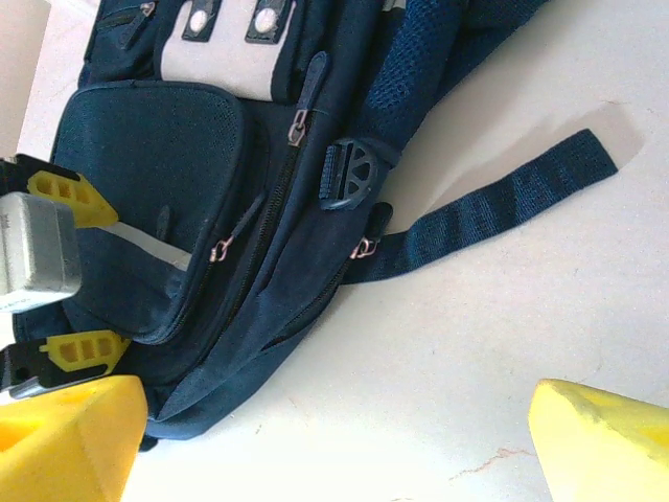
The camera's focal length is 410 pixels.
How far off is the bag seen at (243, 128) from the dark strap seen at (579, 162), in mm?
163 millimeters
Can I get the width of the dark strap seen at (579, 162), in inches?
1 inch
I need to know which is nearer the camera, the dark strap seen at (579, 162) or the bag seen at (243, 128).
the dark strap
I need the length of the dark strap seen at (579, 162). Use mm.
135 millimeters
